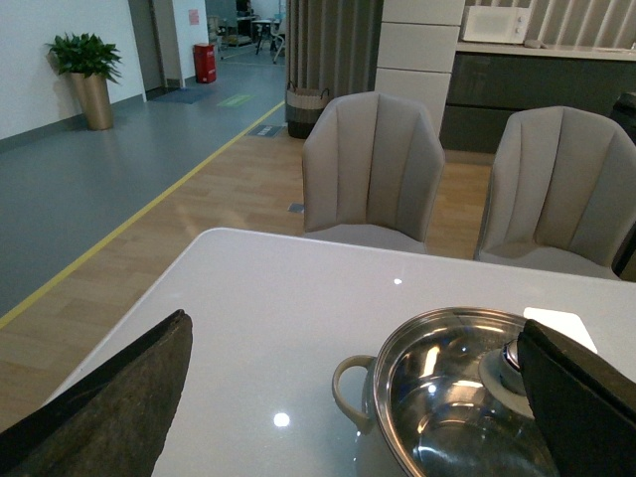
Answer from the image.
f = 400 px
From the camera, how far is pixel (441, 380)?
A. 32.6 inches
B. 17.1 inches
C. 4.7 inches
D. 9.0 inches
B.

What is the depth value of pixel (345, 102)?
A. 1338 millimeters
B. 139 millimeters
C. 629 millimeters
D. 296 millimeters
A.

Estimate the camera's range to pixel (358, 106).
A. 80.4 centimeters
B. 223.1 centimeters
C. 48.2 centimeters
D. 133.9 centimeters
D.

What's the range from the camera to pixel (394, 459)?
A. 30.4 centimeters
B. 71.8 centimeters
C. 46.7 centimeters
A.

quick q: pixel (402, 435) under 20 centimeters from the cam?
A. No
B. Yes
A.

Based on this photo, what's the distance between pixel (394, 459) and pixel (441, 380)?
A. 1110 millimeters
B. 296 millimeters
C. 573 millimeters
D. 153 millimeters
D.

